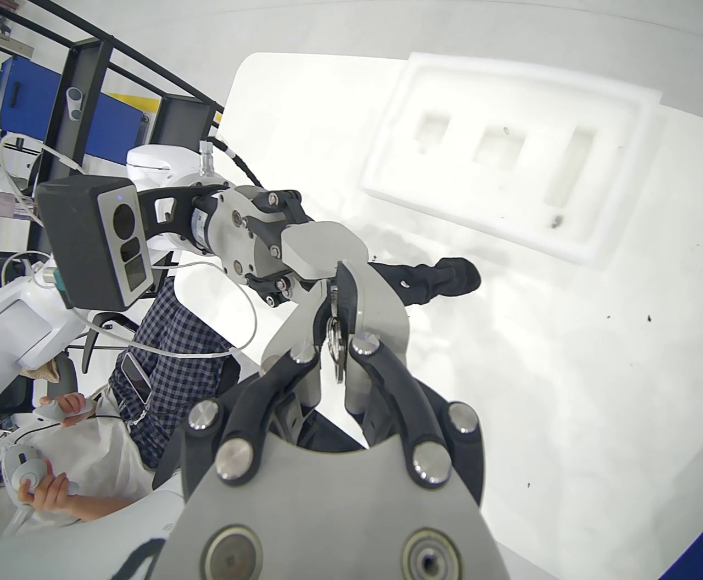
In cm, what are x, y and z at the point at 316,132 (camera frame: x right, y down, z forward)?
(-5.2, -26.6, 47.7)

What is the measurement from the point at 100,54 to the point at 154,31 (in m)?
1.825

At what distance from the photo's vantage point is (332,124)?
1.515 feet

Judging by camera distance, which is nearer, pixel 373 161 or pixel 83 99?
pixel 373 161

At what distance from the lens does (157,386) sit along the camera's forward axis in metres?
0.704

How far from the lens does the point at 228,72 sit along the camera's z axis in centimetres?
136.8

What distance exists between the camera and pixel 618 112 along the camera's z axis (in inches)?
10.58

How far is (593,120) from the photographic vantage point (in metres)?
0.282

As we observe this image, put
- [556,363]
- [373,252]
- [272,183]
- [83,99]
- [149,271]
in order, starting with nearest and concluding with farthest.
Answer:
[149,271], [556,363], [373,252], [272,183], [83,99]

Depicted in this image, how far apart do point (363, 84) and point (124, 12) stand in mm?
3012

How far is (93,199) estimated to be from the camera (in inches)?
4.51

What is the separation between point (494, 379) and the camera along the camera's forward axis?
1.151ft

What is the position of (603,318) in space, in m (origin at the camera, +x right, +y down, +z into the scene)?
(0.317, 0.051, 0.298)

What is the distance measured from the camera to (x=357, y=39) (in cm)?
106.2

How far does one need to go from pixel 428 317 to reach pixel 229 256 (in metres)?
0.297

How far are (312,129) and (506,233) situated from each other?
0.376 metres
